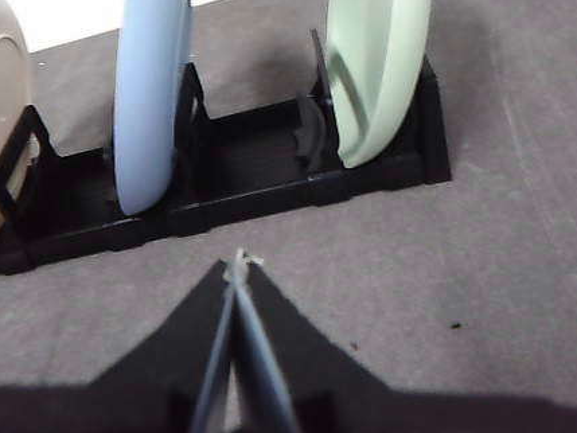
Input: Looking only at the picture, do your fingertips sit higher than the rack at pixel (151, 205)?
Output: No.
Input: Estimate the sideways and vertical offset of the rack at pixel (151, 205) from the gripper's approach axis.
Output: It's 0.058 m to the left and 0.101 m down in the gripper's frame.
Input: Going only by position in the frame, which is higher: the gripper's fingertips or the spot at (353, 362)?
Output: In the frame, the gripper's fingertips appear higher than the spot at (353, 362).
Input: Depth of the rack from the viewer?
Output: 0.394 m from the camera.
